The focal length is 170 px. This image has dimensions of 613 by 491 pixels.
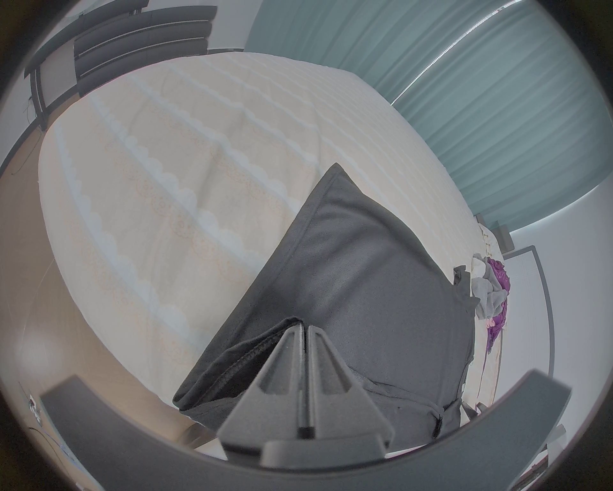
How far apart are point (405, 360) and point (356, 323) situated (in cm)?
11.5

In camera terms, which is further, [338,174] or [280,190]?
[338,174]

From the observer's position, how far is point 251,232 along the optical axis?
0.148 meters

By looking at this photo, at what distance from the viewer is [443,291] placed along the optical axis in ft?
0.912

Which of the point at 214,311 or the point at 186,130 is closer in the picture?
the point at 214,311

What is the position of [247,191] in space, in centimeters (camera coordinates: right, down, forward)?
(-5.9, -5.4, 15.8)

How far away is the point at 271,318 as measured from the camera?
12.7 centimetres

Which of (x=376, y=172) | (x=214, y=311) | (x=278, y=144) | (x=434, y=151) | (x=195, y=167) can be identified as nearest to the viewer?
(x=214, y=311)

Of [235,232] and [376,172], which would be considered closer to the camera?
[235,232]

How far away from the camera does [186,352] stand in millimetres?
94

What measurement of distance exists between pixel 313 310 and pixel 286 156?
184 mm

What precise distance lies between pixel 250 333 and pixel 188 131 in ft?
0.744

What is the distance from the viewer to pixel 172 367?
0.280ft

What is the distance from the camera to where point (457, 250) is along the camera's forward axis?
1.348 feet

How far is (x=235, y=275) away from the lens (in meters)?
0.130

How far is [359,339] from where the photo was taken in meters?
0.159

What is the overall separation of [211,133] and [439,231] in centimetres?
52.3

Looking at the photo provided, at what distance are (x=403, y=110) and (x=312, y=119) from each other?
4.456 ft

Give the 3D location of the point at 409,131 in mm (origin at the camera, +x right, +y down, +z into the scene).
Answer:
(544, -600, 677)

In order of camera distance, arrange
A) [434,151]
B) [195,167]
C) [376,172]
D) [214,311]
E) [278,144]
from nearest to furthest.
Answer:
[214,311], [195,167], [278,144], [376,172], [434,151]

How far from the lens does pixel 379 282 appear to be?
19.9 cm

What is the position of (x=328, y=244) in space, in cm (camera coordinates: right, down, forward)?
(2.4, -0.1, 17.7)

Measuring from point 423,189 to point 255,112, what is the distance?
1.529ft
